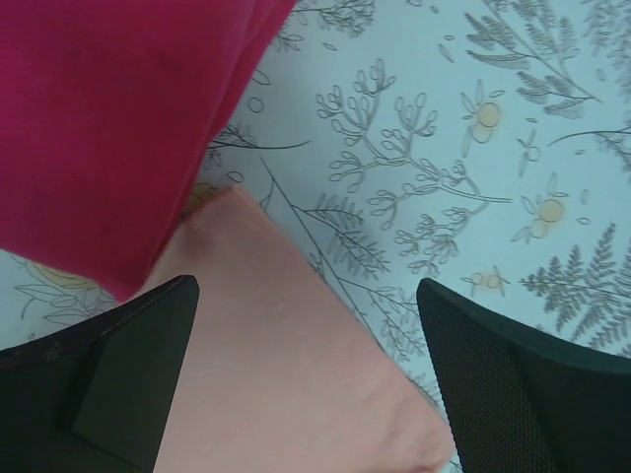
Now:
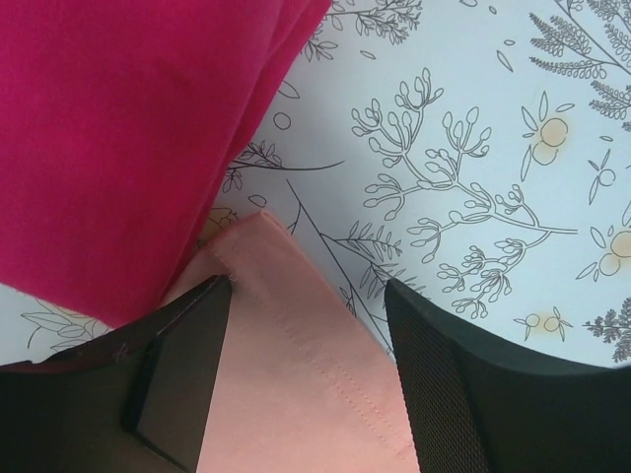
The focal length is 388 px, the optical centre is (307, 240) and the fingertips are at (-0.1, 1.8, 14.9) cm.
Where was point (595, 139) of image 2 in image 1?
[522, 121]
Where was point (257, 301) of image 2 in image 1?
[234, 269]
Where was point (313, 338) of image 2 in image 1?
[286, 303]
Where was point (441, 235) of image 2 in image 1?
[396, 204]
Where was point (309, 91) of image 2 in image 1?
[278, 78]
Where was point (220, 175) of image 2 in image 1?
[200, 156]
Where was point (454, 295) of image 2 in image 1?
[409, 258]
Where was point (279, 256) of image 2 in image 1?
[255, 227]
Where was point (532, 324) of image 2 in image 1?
[477, 282]
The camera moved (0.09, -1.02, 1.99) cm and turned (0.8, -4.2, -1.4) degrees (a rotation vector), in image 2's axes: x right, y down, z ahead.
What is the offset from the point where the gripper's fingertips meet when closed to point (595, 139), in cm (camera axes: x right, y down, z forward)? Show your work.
In image 1: (522, 121)
Lens distortion: small
With the camera's turn undone = (522, 121) rotated by (-0.8, 4.2, 1.4) degrees = (563, 128)
Shift in x = 563 − 595 = -32 px
Pixels from centre = 563 − 307 = 256 px
Depth = (focal length × move right − pixels from centre × move ahead) / shift = (388 × 0.09 − 256 × 1.99) / (-32) = (34.92 − 509.44) / (-32) = -474.52 / (-32) = 14.8 cm
Right of the camera = (x − centre x) × depth / focal length = (595 − 307) × 14.8 / 388 = 11.0 cm
Down from the camera = (y − centre y) × depth / focal length = (139 − 240) × 14.8 / 388 = -3.9 cm
From the fingertips = (right, down, depth) − fingertips = (11.0, -3.9, 14.8) − (-0.1, 1.8, 14.9) = (11.1, -5.7, -0.1) cm
Between the fingers? no
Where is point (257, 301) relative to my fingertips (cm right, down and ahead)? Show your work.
In image 1: (234, 269)
Lens distortion: small
With the camera's turn undone = (234, 269) rotated by (-0.8, 4.2, 1.4) degrees = (262, 273)
Shift in y = 273 − 301 = -28 px
Pixels from centre = 273 − 240 = 33 px
Depth = (focal length × move down − pixels from centre × move ahead) / shift = (388 × (-1.02) − 33 × 1.99) / (-28) = (-395.76 − 65.67) / (-28) = -461.43 / (-28) = 16.5 cm
Right of the camera = (x − centre x) × depth / focal length = (257 − 307) × 16.5 / 388 = -2.1 cm
Down from the camera = (y − centre y) × depth / focal length = (301 − 240) × 16.5 / 388 = 2.6 cm
From the fingertips = (right, down, depth) − fingertips = (-2.1, 2.6, 16.5) − (-0.1, 1.8, 14.9) = (-2.0, 0.8, 1.6) cm
Between the fingers? maybe
